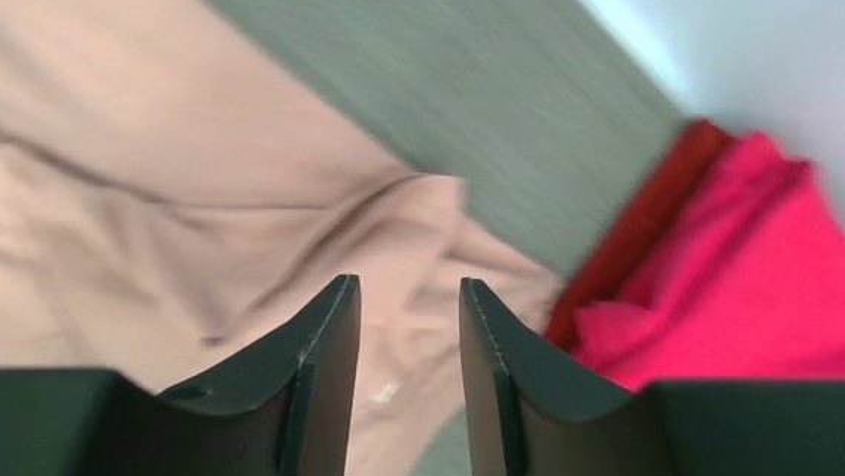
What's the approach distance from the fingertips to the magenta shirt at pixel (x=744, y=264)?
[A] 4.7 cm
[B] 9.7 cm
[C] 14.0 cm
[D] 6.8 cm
[B] 9.7 cm
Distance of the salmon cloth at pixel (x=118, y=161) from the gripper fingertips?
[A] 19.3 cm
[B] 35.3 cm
[A] 19.3 cm
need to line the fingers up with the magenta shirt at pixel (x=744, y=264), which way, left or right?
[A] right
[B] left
[A] right
